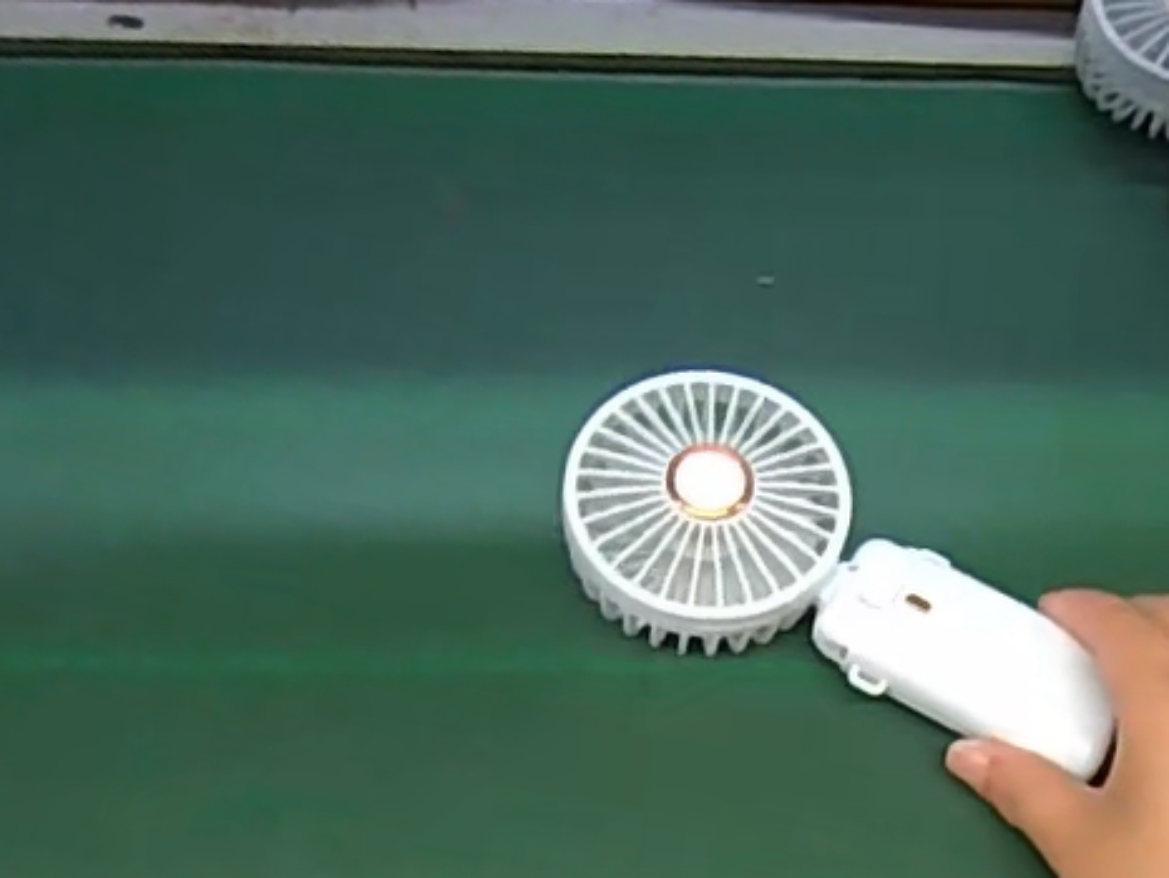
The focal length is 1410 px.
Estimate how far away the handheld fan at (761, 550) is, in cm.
43.9
